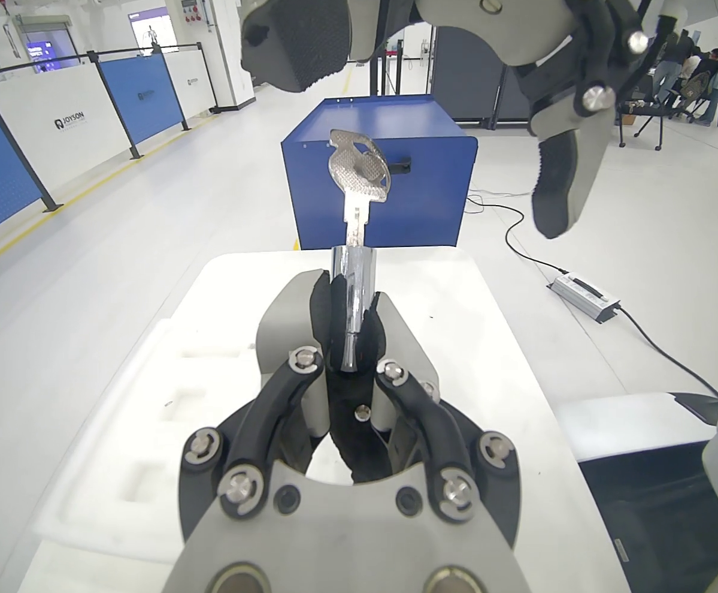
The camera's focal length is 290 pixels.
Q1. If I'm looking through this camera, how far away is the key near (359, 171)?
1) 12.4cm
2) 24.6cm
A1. 1) 12.4cm

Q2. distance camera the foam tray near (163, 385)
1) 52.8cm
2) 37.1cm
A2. 2) 37.1cm

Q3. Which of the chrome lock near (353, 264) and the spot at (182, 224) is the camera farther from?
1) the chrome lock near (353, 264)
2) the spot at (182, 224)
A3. 2) the spot at (182, 224)

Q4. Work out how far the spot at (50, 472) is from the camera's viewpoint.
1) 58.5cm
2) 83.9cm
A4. 2) 83.9cm

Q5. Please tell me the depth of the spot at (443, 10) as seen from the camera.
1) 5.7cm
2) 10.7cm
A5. 2) 10.7cm

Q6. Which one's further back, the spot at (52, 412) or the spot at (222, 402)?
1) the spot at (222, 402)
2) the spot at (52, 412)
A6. 2) the spot at (52, 412)

